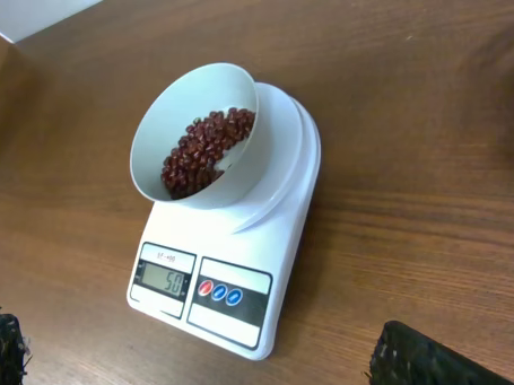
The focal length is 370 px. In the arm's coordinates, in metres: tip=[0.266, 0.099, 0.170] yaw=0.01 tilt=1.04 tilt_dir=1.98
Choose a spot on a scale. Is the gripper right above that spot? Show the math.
Scale: pixel (215, 257)
Where the gripper would land: (366, 372)
Gap right in the image ≈ -0.096 m
Gap up in the image ≈ 0.087 m
Image right, in the arm's axes = (cos(yaw), sin(yaw)) = (cos(0.01), sin(0.01)) = (1.000, 0.010)
Image up, in the arm's axes = (-sin(yaw), cos(yaw)) = (-0.010, 1.000)
Move = gap right × image right + gap up × image up = -0.096 × (1.000, 0.010) + 0.087 × (-0.010, 1.000) = (-0.097, 0.086) m
New position = tip + move = (0.266, 0.099) + (-0.097, 0.086) = (0.169, 0.185) m
Length of the move = √((-0.097)² + 0.086²) = 0.130 m
Lined up (within 0.02 m)? 0.130 ≥ 0.02, so no
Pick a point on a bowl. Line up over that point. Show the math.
Bowl: pixel (218, 88)
Where the gripper would land: (366, 372)
Gap right in the image ≈ -0.061 m
Gap up in the image ≈ 0.215 m
Image right, in the arm's axes = (cos(yaw), sin(yaw)) = (cos(0.01), sin(0.01)) = (1.000, 0.010)
Image up, in the arm's axes = (-sin(yaw), cos(yaw)) = (-0.010, 1.000)
Move = gap right × image right + gap up × image up = -0.061 × (1.000, 0.010) + 0.215 × (-0.010, 1.000) = (-0.063, 0.214) m
New position = tip + move = (0.266, 0.099) + (-0.063, 0.214) = (0.203, 0.313) m
Length of the move = √((-0.063)² + 0.214²) = 0.223 m
Lined up before the move (within 0.02 m)? 0.223 ≥ 0.02, so no
